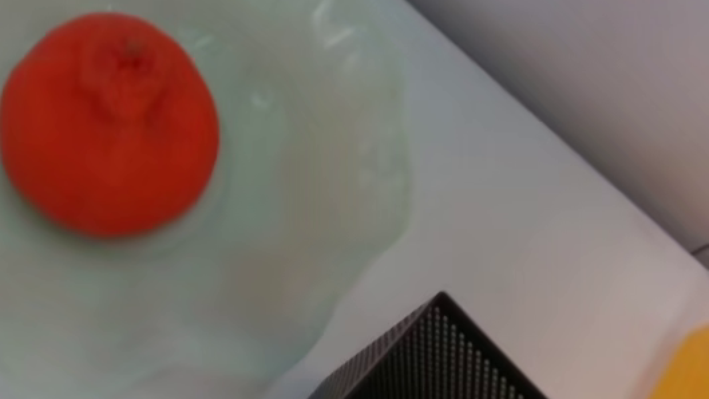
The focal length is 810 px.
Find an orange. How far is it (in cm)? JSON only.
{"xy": [107, 122], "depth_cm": 28.1}
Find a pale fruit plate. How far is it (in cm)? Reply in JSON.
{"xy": [347, 149], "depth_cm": 35.1}
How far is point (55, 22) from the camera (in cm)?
34.8
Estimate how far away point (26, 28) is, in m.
0.338
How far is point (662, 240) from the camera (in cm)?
39.5
